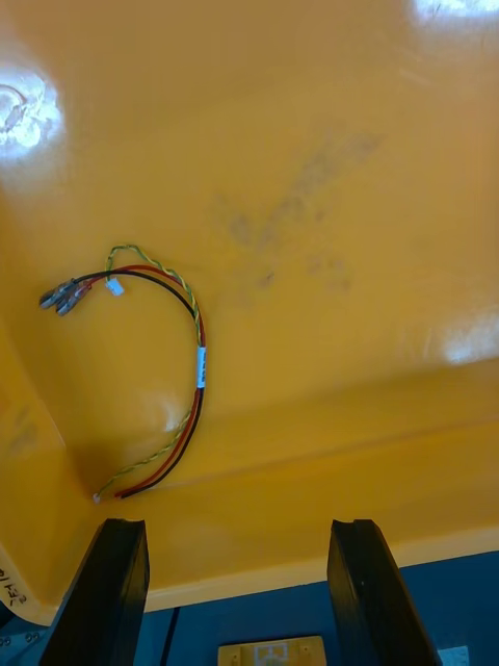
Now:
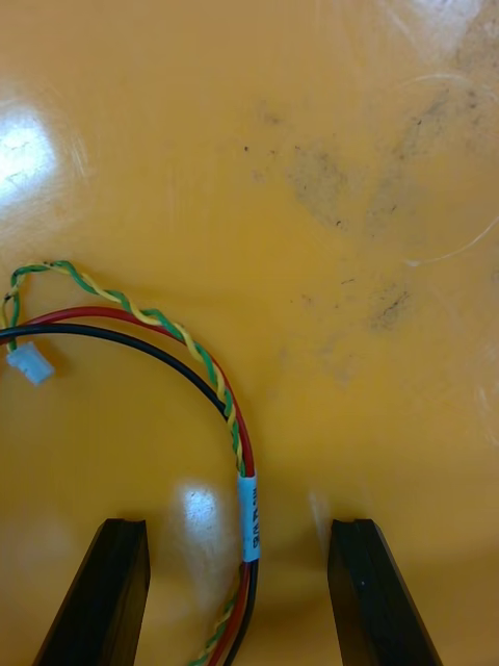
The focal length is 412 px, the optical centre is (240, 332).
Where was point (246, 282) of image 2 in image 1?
[208, 262]
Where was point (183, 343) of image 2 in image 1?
[181, 285]
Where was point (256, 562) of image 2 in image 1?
[203, 389]
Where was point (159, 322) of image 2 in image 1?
[172, 274]
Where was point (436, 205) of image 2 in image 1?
[284, 240]
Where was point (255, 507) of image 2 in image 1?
[204, 362]
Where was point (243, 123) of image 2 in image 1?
[212, 201]
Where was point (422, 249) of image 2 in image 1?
[278, 256]
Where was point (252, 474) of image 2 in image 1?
[204, 345]
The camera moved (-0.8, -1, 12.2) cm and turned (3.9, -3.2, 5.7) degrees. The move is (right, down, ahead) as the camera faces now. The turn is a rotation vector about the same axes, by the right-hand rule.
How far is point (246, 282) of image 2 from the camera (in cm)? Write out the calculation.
Same point in image 1: (208, 262)
Lens distortion: small
Without the rotation = (208, 262) rotated by (-3.9, 3.2, -5.7) degrees = (226, 293)
Shift in x = 226 - 246 = -20 px
Pixels from centre = 226 - 240 = -14 px
Depth = (focal length * move right - pixels from centre * move ahead) / shift = (412 * (-0.8) - (-14) * 12.2) / (-20) = (-329.6 - (-170.8)) / (-20) = -158.8 / (-20) = 7.9 cm
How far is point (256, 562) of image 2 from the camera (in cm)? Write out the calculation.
Same point in image 1: (203, 389)
Lens distortion: small
Without the rotation = (203, 389) rotated by (-3.9, 3.2, -5.7) degrees = (233, 420)
Shift in y = 420 - 562 = -142 px
Pixels from centre = 420 - 332 = 88 px
Depth = (focal length * move down - pixels from centre * move ahead) / shift = (412 * (-1) - 88 * 12.2) / (-142) = (-412 - 1073.6) / (-142) = -1485.6 / (-142) = 10.5 cm
